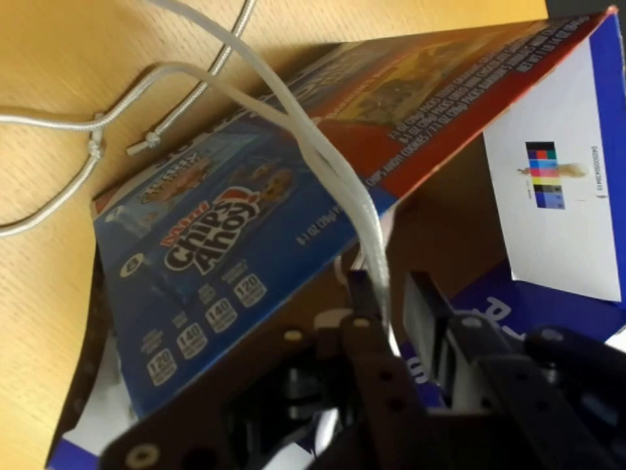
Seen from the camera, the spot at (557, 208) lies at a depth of 0.259 meters.
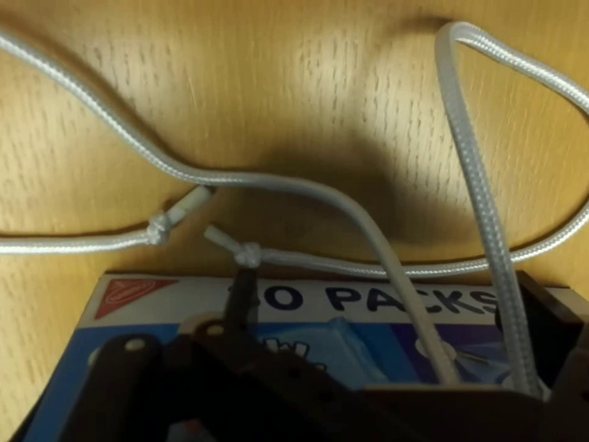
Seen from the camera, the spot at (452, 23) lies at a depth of 0.167 meters.
